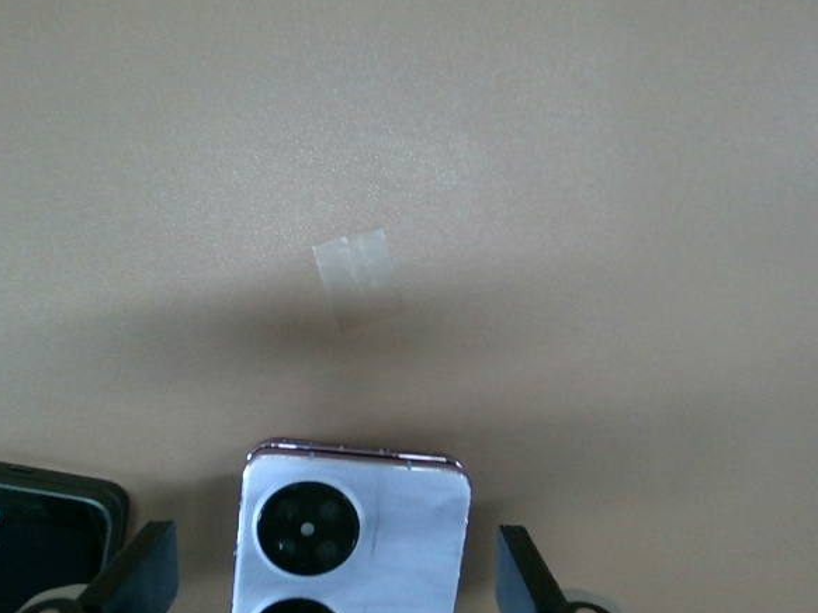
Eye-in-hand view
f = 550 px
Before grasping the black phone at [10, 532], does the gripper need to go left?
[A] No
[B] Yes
[B] Yes
